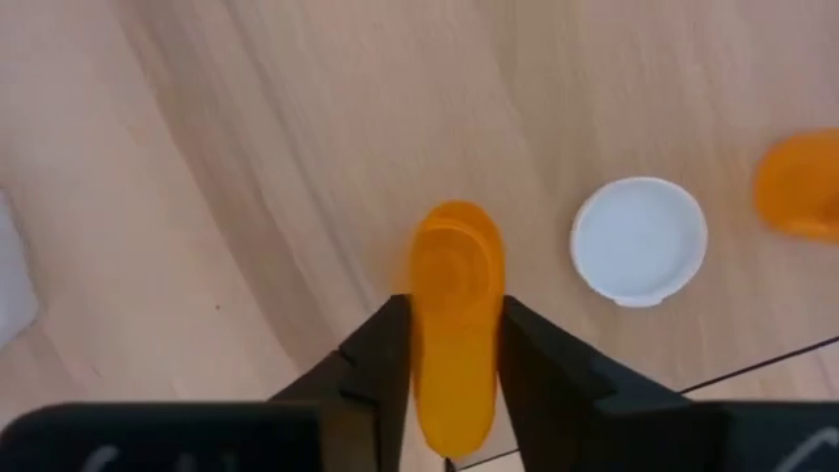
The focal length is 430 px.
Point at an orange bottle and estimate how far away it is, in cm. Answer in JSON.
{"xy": [796, 178], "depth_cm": 13.9}
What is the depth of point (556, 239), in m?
0.16
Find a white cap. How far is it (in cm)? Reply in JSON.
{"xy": [639, 236], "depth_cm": 15.4}
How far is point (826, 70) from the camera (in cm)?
15.6
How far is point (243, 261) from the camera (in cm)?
21.1
